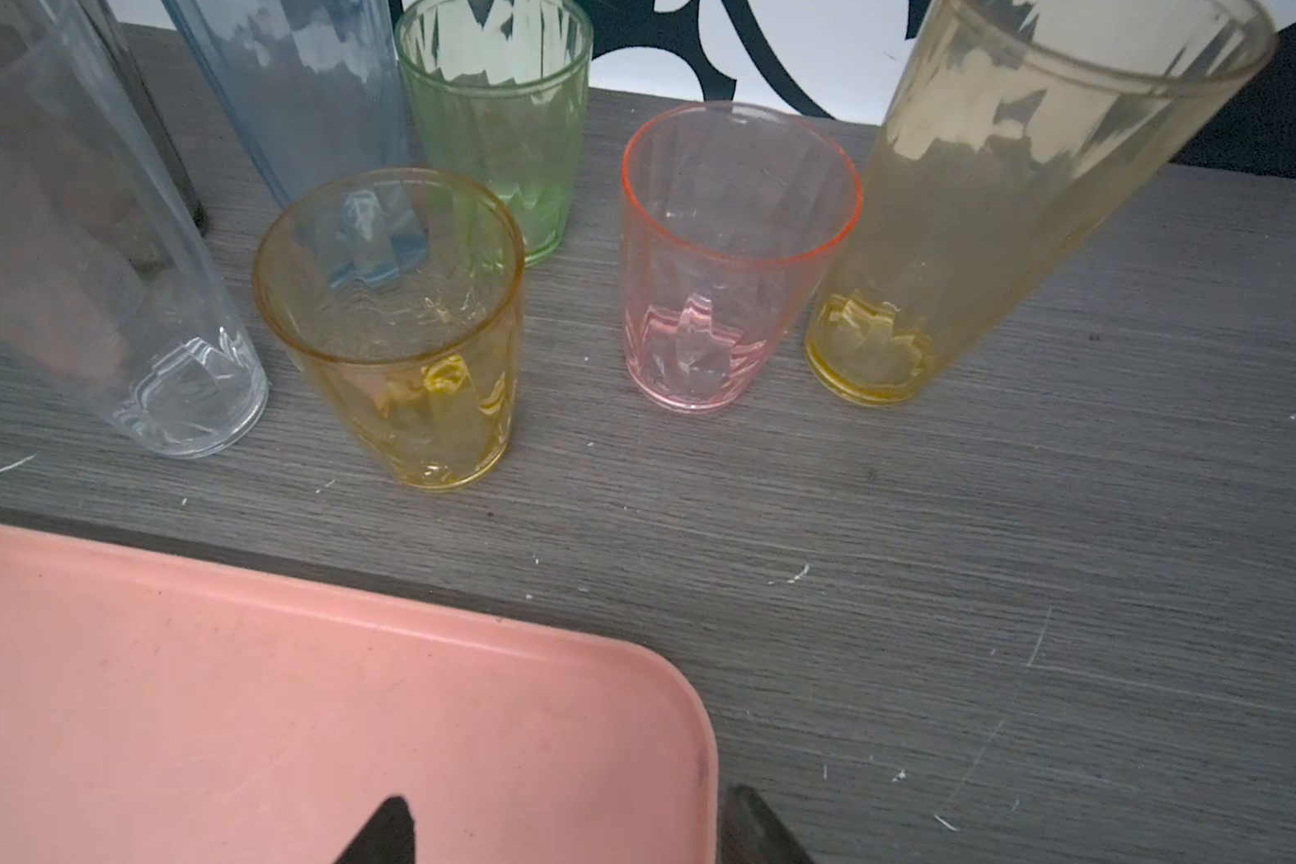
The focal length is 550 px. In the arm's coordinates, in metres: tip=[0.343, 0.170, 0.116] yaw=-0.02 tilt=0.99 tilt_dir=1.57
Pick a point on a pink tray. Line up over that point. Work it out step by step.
Pink tray: pixel (129, 733)
Spot straight below the gripper: (575, 823)
Error right in the picture ≈ -0.157 m
Error up in the picture ≈ 0.027 m
Picture right, in the arm's axes = (cos(yaw), sin(yaw)) = (cos(-0.02), sin(-0.02)) = (1.000, -0.020)
Picture up, in the arm's axes = (-sin(yaw), cos(yaw)) = (0.020, 1.000)
Move = error right × picture right + error up × picture up = -0.157 × (1.000, -0.020) + 0.027 × (0.020, 1.000) = (-0.156, 0.030) m
Goal = tip + move = (0.343, 0.170) + (-0.156, 0.030) = (0.187, 0.200) m
Distance to move = √((-0.156)² + 0.030²) = 0.159 m
Lined up before the move (within 0.02 m)? 0.159 ≥ 0.02, so no
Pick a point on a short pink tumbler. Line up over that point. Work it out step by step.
Short pink tumbler: pixel (711, 307)
Spot straight below the gripper: (575, 823)
Error right in the picture ≈ 0.051 m
Error up in the picture ≈ 0.150 m
Picture right, in the arm's axes = (cos(yaw), sin(yaw)) = (cos(-0.02), sin(-0.02)) = (1.000, -0.020)
Picture up, in the arm's axes = (-sin(yaw), cos(yaw)) = (0.020, 1.000)
Move = error right × picture right + error up × picture up = 0.051 × (1.000, -0.020) + 0.150 × (0.020, 1.000) = (0.054, 0.149) m
Goal = tip + move = (0.343, 0.170) + (0.054, 0.149) = (0.397, 0.319) m
Distance to move = √(0.054² + 0.149²) = 0.158 m
Lined up before the move (within 0.02 m)? 0.158 ≥ 0.02, so no
